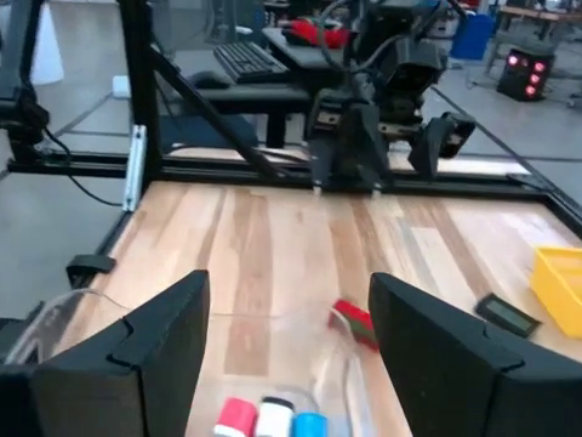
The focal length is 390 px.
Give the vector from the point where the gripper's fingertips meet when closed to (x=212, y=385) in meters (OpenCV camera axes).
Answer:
(-0.078, 0.147, 0.275)

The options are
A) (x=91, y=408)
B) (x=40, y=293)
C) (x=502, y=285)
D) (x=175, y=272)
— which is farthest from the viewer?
(x=40, y=293)

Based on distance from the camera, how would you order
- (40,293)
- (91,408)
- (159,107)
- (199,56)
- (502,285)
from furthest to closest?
1. (40,293)
2. (199,56)
3. (159,107)
4. (502,285)
5. (91,408)

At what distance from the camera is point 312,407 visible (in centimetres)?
37.8

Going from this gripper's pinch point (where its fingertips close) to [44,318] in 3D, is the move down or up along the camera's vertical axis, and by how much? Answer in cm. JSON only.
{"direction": "down", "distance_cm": 6.6}

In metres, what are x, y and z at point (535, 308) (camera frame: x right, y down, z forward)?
(0.306, 0.114, 0.524)

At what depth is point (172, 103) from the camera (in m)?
0.726

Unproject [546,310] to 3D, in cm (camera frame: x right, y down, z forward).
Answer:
(31.8, 11.5, 52.3)

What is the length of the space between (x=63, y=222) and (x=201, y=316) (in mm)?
2256

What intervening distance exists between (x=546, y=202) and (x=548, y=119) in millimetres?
4154

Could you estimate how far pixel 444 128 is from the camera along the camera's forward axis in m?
0.440

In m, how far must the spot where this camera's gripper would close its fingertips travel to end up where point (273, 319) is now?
0.372

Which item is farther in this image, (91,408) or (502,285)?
(502,285)

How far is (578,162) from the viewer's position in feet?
11.005

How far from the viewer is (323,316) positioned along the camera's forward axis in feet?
1.570

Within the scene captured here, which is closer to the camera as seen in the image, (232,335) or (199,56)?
(232,335)

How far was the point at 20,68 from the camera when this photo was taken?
63.2cm

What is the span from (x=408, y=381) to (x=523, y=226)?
0.706 metres

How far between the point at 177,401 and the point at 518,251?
66.4 cm

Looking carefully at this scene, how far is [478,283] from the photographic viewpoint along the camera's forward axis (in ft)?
1.826

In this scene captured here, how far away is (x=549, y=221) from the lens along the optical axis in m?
0.717

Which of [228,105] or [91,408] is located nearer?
[91,408]

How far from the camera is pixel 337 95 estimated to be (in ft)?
1.391

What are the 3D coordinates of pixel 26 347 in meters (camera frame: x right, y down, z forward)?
(-0.202, 0.099, 0.280)

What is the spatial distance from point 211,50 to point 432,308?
1562 millimetres

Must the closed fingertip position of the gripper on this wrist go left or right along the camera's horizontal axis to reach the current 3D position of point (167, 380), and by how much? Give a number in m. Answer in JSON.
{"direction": "left", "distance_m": 0.022}

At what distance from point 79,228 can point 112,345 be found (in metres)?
2.198
